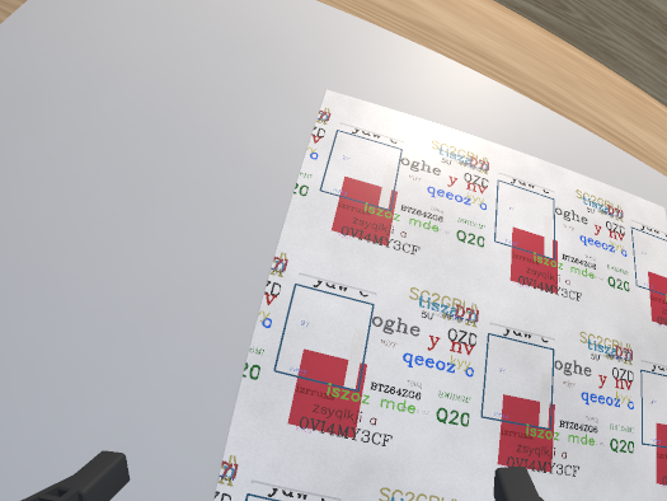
Wrist image vertical direction from the gripper axis for point <57, 41>	Up.
finger-to-sheet of paper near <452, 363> gap	0.11 m.
gripper move toward point <200, 121>	Left by 0.07 m / up by 0.11 m / forward by 0.12 m.
point <57, 41> side relative to gripper (left/right)	Left.
point <57, 41> ahead of fingertips along the gripper's axis	0.12 m.
Image vertical correction to aim the jaws at point <320, 159>	Up.
point <320, 159> distance along gripper axis	0.13 m.
